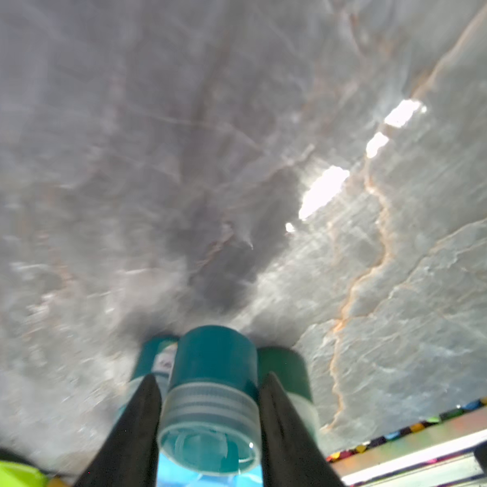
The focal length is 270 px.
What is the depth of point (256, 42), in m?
0.08
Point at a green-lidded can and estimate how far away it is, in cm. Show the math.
Pixel: (210, 418)
Edge pixels: (165, 400), (257, 400)
Size in pixels = 257 - 165 = 92 px
Actual size ≈ 2.6 cm
Distance from the camera = focal length * actual size / size in pixels = 270 * 2.6 / 92 = 7.6 cm
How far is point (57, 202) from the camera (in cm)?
11.0
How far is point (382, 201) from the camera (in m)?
0.09
